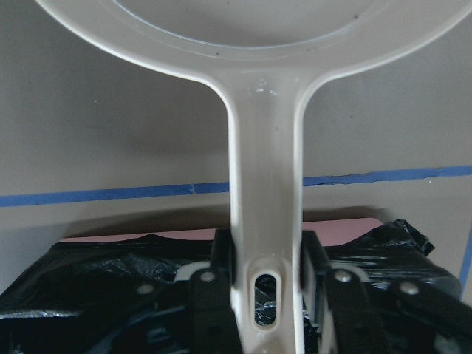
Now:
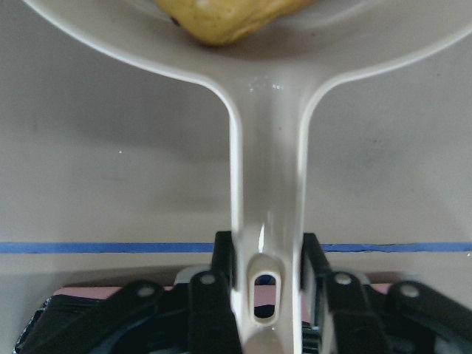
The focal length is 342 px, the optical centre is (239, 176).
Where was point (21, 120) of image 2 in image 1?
[21, 83]
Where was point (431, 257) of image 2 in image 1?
[392, 187]
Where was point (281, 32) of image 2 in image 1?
out of view
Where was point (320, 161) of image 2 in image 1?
hidden
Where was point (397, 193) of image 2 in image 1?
[340, 124]
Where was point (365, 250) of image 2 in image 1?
[325, 183]
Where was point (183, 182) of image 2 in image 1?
[151, 126]
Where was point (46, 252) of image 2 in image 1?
[46, 202]
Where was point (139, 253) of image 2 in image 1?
[123, 199]
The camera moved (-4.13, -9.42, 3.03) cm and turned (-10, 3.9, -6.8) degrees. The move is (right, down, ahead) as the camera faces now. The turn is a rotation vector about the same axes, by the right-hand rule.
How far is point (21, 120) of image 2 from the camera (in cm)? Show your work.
Match in image 1: (21, 83)
Lens distortion: small
Corrected for the turn = (21, 83) rotated by (10, -3.9, 6.8) degrees = (-14, -22)
Parallax in y = -22 − 120 = -142 px
Pixels from centre = -22 − 176 = -198 px
Depth = (focal length × move down − pixels from centre × move ahead) / parallax = (342 × (-9.42) − (-198) × 3.03) / (-142) = (-3221.64 − (-599.94)) / (-142) = -2621.7 / (-142) = 18.5 cm
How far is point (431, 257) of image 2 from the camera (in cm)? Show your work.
Match in image 1: (392, 187)
Lens distortion: small
Corrected for the turn = (392, 187) rotated by (10, -3.9, 6.8) degrees = (367, 144)
Parallax in y = 144 − 257 = -113 px
Pixels from centre = 144 − 176 = -32 px
Depth = (focal length × move down − pixels from centre × move ahead) / parallax = (342 × (-9.42) − (-32) × 3.03) / (-113) = (-3221.64 − (-96.96)) / (-113) = -3124.68 / (-113) = 27.7 cm
